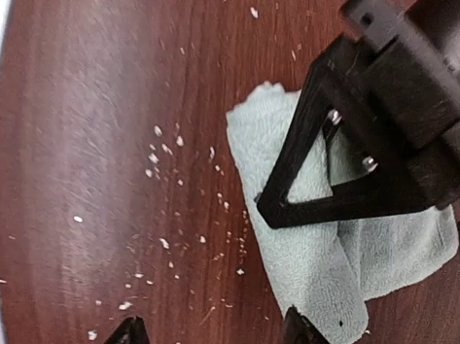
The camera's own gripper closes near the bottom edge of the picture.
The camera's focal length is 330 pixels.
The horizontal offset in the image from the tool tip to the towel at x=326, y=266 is five centimetres to the right.
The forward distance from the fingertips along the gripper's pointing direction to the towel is five centimetres.
